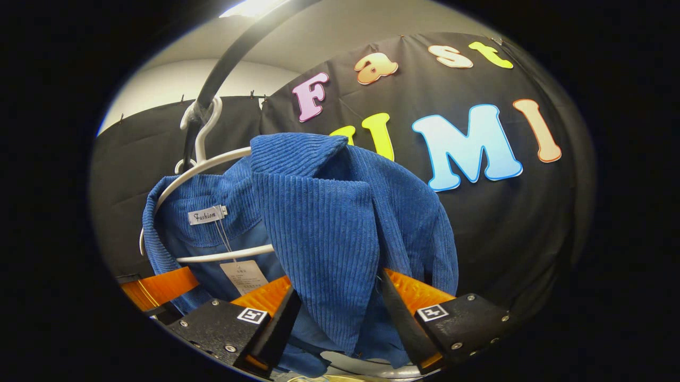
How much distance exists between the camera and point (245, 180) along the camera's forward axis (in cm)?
16.0

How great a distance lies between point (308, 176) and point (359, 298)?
0.106 meters

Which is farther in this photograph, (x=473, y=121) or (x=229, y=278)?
(x=473, y=121)

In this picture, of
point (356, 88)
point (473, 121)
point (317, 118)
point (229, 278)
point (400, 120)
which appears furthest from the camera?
point (317, 118)

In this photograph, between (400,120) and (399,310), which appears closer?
(399,310)

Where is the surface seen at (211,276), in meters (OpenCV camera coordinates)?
(-0.165, 0.117, 0.141)

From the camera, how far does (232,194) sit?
0.511 ft

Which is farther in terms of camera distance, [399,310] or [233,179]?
[233,179]

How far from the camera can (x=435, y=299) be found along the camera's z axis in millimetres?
68

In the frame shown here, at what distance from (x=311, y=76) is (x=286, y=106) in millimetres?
301

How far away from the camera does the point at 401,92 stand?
56.6 cm

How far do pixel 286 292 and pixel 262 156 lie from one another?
105 millimetres

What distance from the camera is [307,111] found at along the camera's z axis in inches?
35.08

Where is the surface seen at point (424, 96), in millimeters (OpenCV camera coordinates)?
(335, -451, 506)

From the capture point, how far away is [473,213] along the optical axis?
465 mm

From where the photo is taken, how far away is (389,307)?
0.278 ft

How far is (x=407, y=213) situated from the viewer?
5.03 inches

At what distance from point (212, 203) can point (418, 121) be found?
68.0cm

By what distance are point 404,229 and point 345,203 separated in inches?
2.41

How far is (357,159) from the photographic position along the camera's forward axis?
12.1cm

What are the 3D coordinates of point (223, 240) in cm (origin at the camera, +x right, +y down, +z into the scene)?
(-13.1, 5.7, 14.9)

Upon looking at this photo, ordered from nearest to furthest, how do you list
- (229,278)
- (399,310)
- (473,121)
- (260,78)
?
1. (399,310)
2. (229,278)
3. (473,121)
4. (260,78)

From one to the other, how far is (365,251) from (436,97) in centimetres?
70.0
